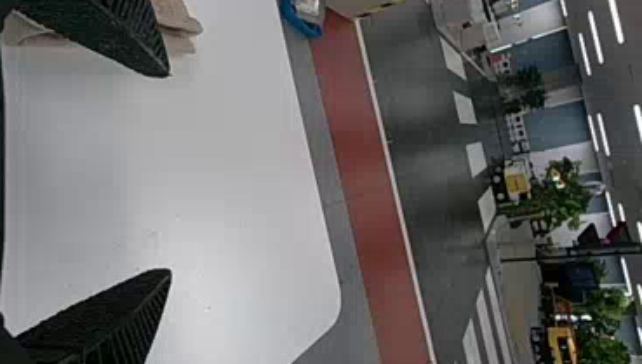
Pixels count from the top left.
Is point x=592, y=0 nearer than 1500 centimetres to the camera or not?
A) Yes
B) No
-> A)
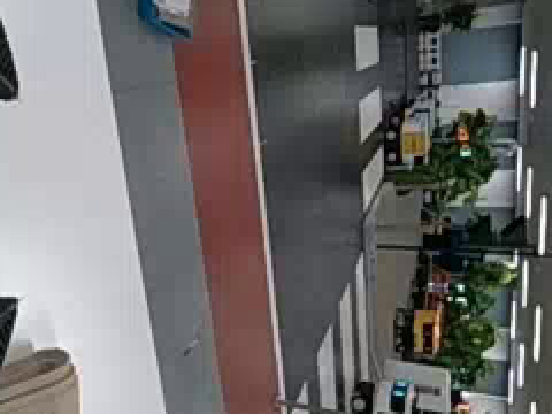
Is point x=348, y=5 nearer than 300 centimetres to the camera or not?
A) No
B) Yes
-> A)
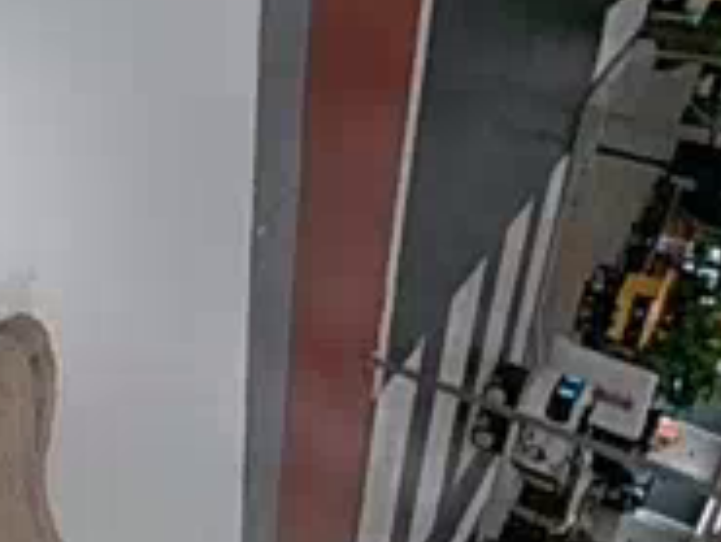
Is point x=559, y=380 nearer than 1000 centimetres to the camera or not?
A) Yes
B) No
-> A)
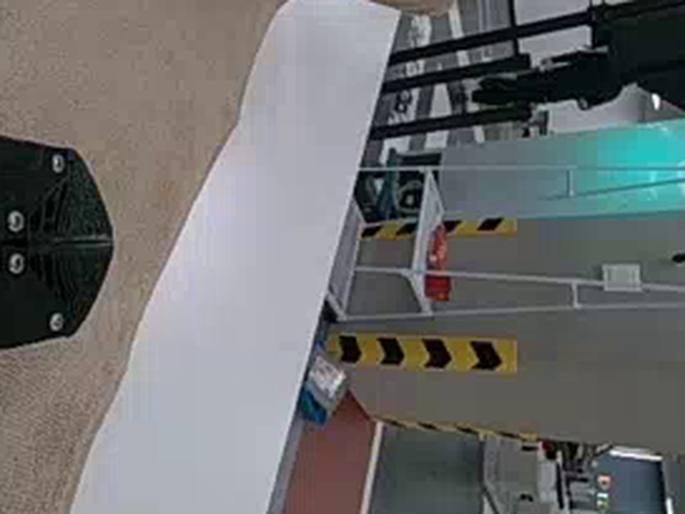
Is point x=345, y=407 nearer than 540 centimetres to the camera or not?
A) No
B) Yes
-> B)
